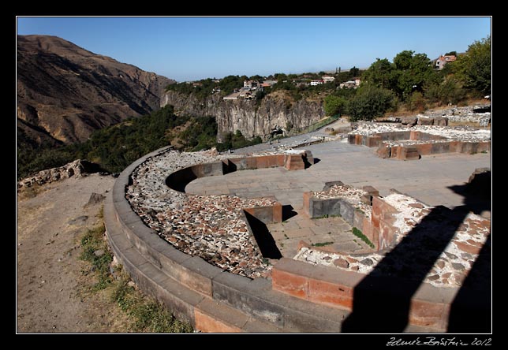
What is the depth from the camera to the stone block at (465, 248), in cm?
412.1
